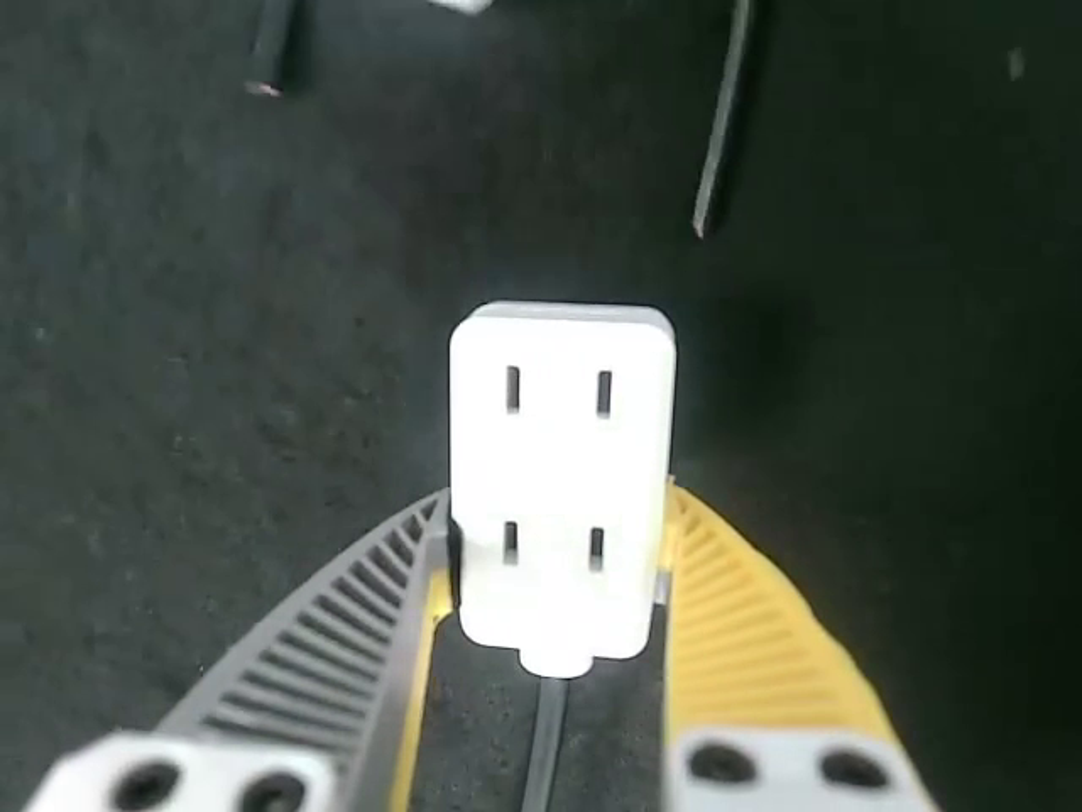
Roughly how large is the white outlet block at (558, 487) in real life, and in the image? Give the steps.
Real size: about 5.5 cm
Endpoints: (553, 675), (564, 305)
Size in pixels = sqrt((564 - 553)^2 + (675 - 305)^2) = 370 px
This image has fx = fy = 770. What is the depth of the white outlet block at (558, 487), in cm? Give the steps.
Distance = focal length * real size / size in pixels = 770 * 5.5 / 370 = 11.4 cm
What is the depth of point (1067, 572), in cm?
13.5
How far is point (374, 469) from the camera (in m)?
0.14
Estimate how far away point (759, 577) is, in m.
0.10
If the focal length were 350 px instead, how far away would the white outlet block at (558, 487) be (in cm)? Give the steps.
Distance = focal length * real size / size in pixels = 350 * 5.5 / 370 = 5.2 cm
